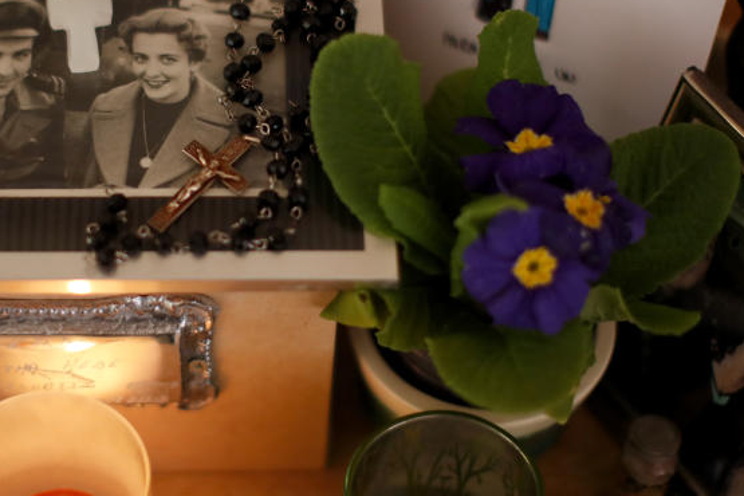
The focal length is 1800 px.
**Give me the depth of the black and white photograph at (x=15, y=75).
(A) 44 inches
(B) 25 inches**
B

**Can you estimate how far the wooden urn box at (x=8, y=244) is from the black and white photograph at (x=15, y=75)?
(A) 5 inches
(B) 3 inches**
B

